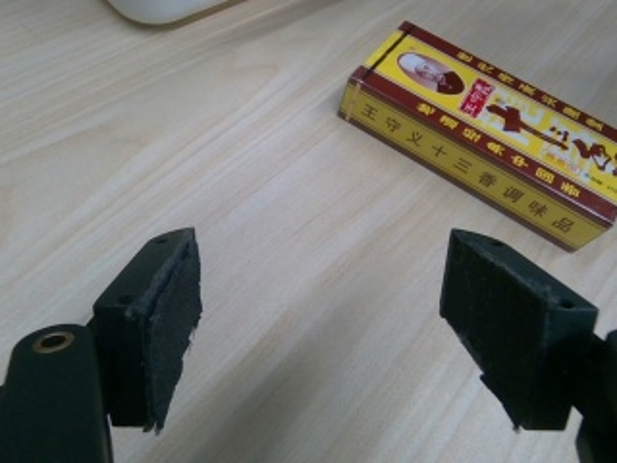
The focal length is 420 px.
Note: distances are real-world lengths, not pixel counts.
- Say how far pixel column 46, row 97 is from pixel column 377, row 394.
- Somewhere around 179 mm.
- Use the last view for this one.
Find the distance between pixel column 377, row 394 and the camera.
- Somewhere near 137 mm.
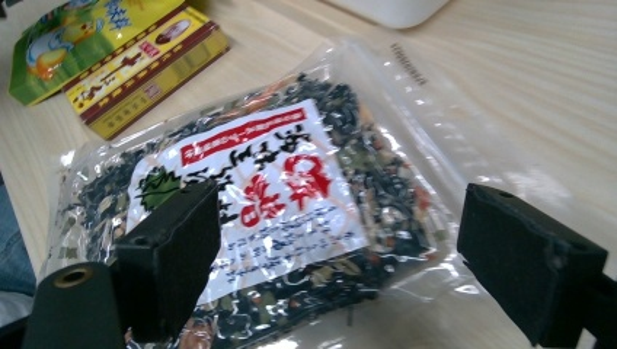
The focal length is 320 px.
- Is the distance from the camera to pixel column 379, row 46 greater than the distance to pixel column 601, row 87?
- yes
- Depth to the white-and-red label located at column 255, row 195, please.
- The depth is 159 mm.
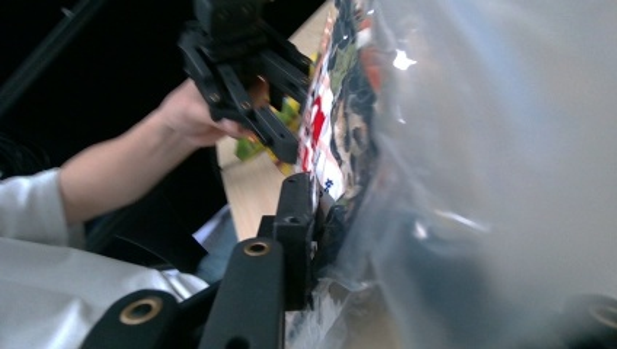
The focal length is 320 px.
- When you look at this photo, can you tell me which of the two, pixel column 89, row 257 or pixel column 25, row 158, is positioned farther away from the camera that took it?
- I'd go with pixel column 25, row 158.
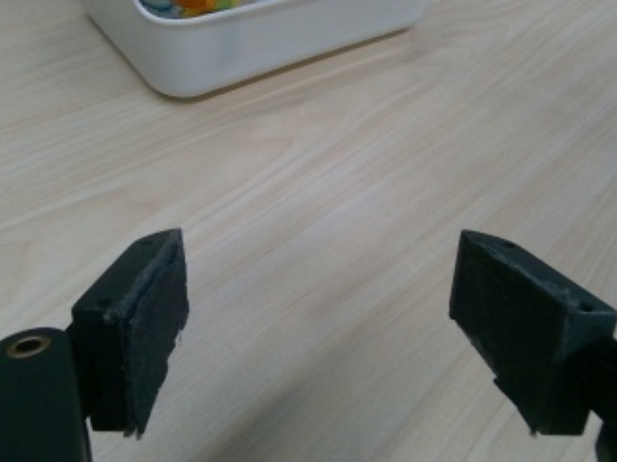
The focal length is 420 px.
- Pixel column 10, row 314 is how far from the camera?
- Roughly 145 mm.
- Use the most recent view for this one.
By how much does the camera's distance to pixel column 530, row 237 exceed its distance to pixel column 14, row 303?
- It's 63 mm deeper.
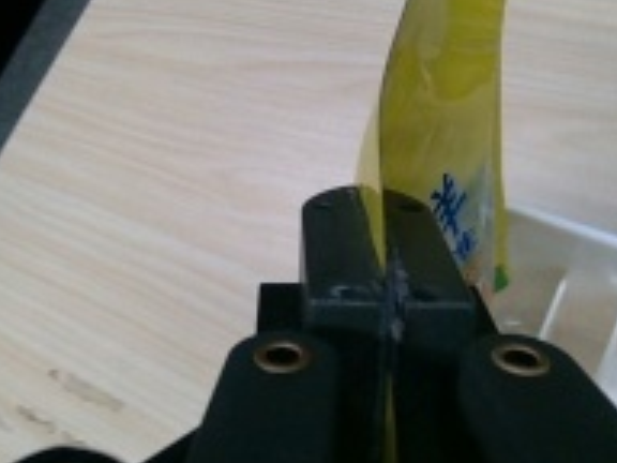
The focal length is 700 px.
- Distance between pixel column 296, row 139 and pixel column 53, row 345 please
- 173 mm or so.
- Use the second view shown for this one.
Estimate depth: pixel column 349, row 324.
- Approximately 138 mm.
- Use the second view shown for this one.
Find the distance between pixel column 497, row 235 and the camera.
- About 79 mm from the camera.
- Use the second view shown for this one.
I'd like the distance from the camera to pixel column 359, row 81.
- About 198 mm from the camera.
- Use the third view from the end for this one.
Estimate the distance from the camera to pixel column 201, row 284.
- I'd estimate 421 mm.
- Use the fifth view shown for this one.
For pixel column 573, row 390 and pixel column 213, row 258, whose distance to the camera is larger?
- Probably pixel column 213, row 258.
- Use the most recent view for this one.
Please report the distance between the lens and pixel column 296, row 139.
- It's 377 mm away.
